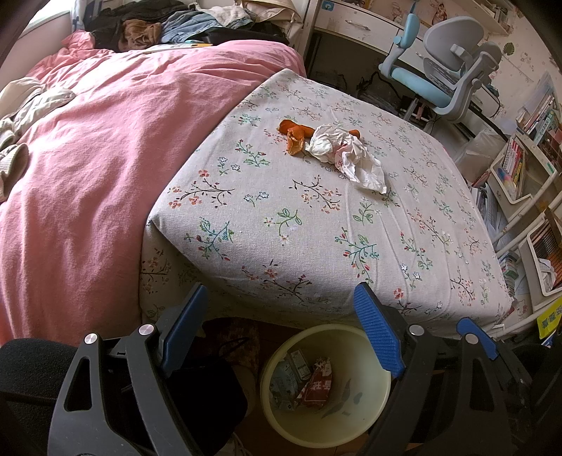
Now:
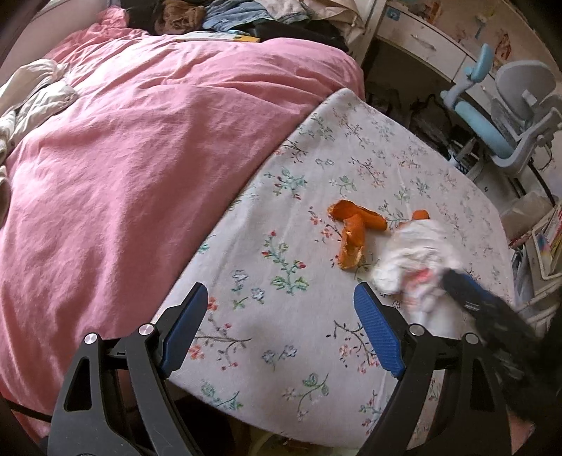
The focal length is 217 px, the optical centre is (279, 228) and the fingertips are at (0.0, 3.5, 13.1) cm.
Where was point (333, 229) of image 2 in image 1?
[282, 138]
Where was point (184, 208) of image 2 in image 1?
[181, 131]
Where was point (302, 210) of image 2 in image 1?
[259, 131]
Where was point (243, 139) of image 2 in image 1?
[214, 99]
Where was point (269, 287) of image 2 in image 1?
[242, 164]
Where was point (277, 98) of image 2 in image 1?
[233, 77]
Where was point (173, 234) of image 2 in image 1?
[175, 145]
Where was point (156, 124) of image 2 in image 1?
[157, 91]
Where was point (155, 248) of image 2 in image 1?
[164, 153]
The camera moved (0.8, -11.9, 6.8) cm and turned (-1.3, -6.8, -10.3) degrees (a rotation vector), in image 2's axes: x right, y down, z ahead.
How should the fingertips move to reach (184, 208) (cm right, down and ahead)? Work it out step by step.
Match in image 1: (181, 131)
Lens distortion: too large to triangulate
Depth ≈ 15.6 cm
Right of the camera ≈ -7.4 cm
Down from the camera ≈ -1.6 cm
From the fingertips = (right, down, depth) − fingertips = (-7.4, -1.6, 15.6) − (0.0, 3.5, 13.1) = (-7.4, -5.1, 2.5) cm
Would closing now pinch that exact spot? no
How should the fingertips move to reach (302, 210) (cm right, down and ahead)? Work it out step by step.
Match in image 1: (259, 131)
Lens distortion: too large to triangulate
Depth ≈ 19.5 cm
Right of the camera = (x − centre x) × depth ÷ focal length = (302 − 279) × 19.5 ÷ 217 = 2.1 cm
Down from the camera = (y − centre y) × depth ÷ focal length = (210 − 228) × 19.5 ÷ 217 = -1.6 cm
From the fingertips = (right, down, depth) − fingertips = (2.1, -1.6, 19.5) − (0.0, 3.5, 13.1) = (2.1, -5.1, 6.4) cm
Would closing now pinch that exact spot? no
